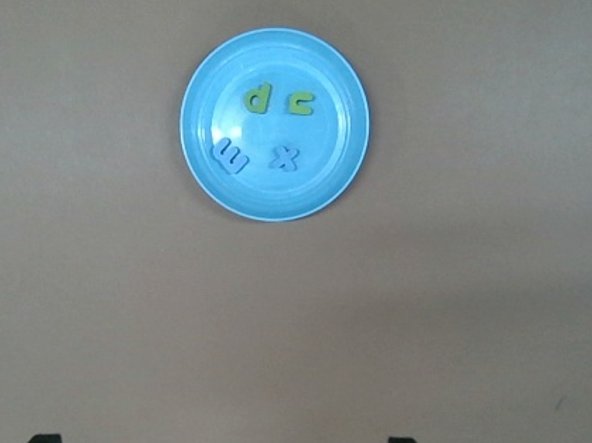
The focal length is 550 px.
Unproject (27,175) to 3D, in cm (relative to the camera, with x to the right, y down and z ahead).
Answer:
(-30.3, -5.2, 60.2)

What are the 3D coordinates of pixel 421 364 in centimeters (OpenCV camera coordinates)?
(14.6, 16.8, 63.8)

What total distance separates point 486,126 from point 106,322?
0.48m

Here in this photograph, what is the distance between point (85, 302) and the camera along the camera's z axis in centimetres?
61.7

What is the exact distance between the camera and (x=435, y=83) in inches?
24.10

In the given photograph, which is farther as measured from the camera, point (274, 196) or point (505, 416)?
point (505, 416)

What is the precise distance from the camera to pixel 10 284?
61.1 cm

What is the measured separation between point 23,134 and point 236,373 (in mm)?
364

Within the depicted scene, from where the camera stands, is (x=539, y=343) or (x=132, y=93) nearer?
(x=132, y=93)

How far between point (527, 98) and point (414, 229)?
184mm

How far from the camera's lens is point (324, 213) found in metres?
0.62

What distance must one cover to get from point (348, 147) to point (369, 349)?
0.23 meters

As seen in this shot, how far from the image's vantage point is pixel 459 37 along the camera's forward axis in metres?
0.61

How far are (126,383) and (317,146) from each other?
35.4cm

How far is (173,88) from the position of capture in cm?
60.1

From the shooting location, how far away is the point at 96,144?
60.3cm

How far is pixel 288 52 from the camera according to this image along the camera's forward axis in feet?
1.94

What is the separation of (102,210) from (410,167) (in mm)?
348

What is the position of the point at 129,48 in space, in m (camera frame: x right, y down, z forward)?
(-0.181, -0.187, 0.596)

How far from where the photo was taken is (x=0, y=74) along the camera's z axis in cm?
59.2
